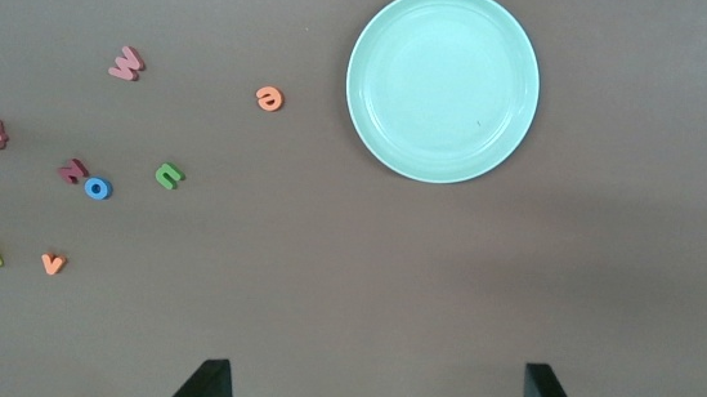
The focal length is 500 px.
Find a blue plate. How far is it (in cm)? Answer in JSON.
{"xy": [442, 77], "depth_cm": 52.9}
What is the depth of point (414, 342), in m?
0.615
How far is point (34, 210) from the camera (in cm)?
57.1
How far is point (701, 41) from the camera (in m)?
0.526
